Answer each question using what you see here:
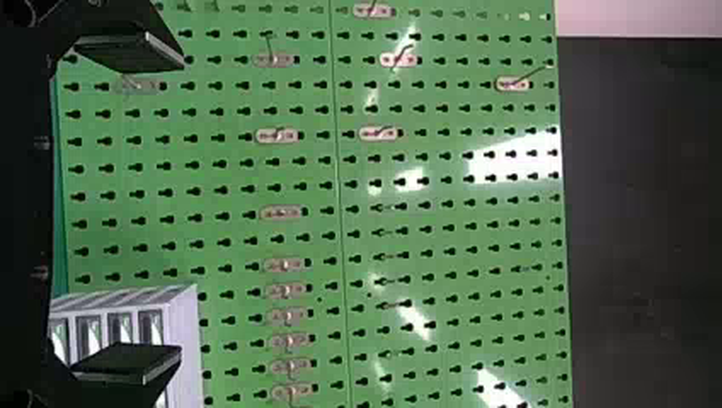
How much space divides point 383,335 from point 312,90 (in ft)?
1.68

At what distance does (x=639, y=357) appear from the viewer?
1711 millimetres

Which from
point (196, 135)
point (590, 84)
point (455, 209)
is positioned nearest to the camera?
point (196, 135)

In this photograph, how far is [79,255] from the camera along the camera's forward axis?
25.98 inches

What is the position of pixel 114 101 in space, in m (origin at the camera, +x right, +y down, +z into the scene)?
(-0.450, -0.194, 0.670)

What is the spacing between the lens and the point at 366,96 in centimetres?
74.0

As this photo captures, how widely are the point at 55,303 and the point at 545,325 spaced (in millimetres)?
927

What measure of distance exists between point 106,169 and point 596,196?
1.82 m

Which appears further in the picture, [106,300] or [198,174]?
[198,174]

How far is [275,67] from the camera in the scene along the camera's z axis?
713 millimetres

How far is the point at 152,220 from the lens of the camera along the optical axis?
2.232 ft

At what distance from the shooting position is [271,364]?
71.3cm

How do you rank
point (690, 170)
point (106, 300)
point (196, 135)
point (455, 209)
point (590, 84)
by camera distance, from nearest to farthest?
point (106, 300) < point (196, 135) < point (455, 209) < point (590, 84) < point (690, 170)

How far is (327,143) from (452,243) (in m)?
0.33

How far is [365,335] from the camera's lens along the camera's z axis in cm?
74.2

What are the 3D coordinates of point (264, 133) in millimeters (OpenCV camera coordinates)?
(-183, -141, 706)

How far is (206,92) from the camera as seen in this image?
69.4 centimetres

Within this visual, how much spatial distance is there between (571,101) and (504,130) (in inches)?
40.06

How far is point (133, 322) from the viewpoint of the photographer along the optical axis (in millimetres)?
531

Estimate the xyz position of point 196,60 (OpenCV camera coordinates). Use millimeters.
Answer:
(-309, -277, 691)

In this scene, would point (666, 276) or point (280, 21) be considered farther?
point (666, 276)

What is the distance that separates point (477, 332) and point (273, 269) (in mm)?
448
